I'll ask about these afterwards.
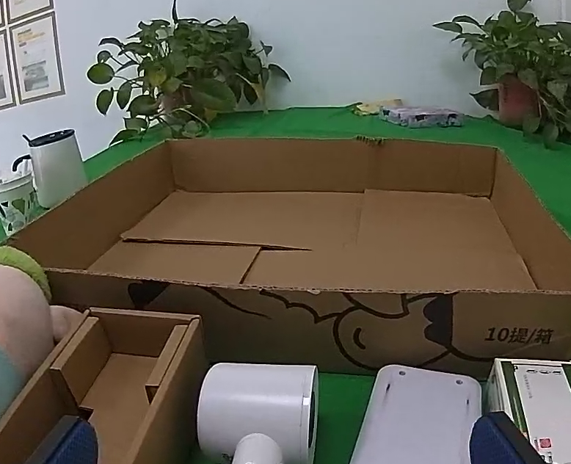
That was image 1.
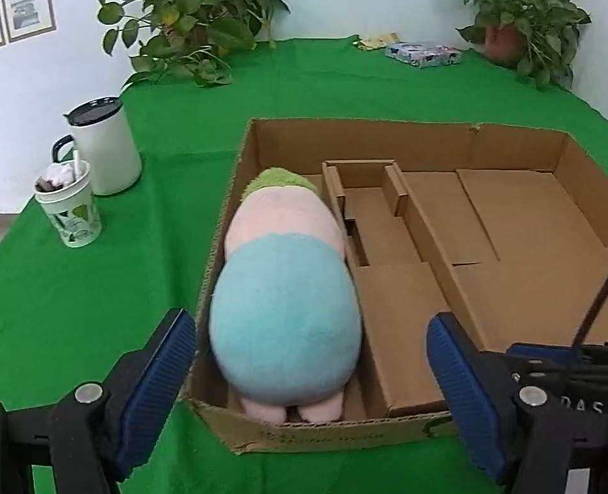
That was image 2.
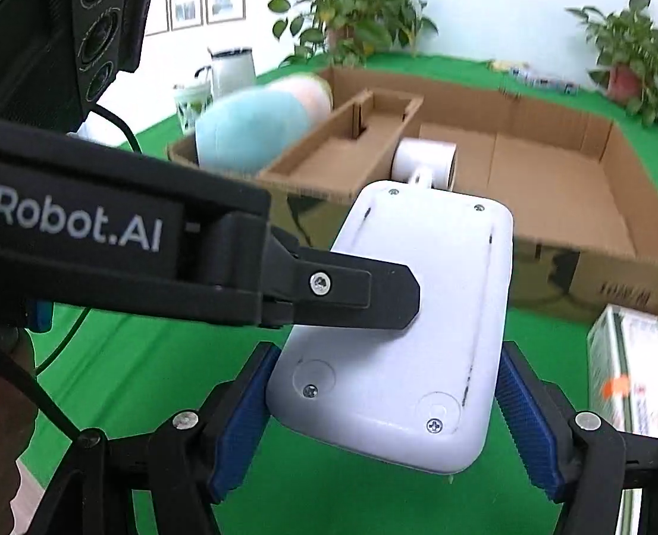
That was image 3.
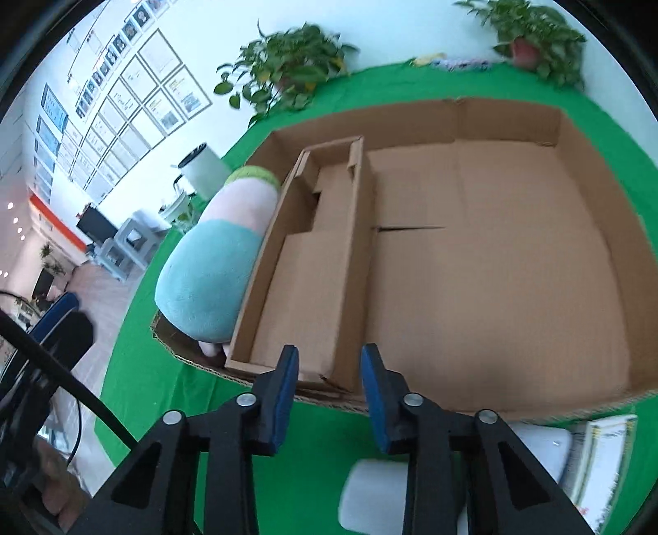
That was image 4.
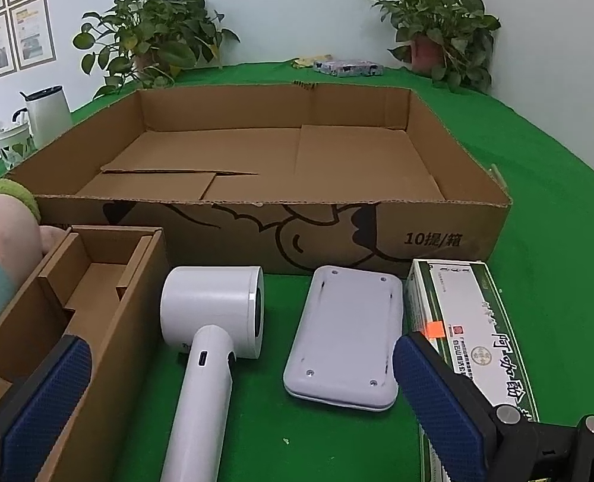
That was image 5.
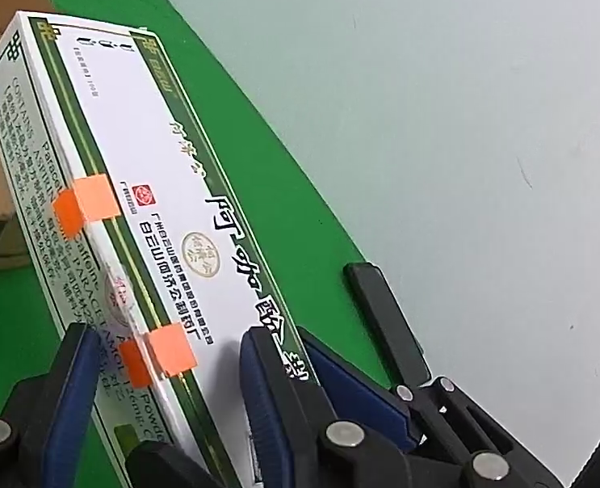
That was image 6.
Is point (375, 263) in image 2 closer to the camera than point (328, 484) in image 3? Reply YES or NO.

NO

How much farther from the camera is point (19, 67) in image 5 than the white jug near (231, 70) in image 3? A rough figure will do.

30 in

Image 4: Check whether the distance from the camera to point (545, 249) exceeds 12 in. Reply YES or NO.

NO

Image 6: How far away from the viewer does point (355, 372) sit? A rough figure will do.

6 in

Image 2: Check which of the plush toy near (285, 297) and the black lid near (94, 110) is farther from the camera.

the black lid

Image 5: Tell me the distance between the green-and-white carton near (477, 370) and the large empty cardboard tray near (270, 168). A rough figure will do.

14 in

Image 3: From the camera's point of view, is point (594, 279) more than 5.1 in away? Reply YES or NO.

YES

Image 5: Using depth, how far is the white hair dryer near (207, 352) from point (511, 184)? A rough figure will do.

19 in

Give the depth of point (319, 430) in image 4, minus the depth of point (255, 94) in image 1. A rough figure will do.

-45 in

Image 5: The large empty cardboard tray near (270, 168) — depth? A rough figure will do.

18 in

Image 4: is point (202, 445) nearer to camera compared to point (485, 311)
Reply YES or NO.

YES

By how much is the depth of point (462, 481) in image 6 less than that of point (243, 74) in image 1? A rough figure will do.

47 in

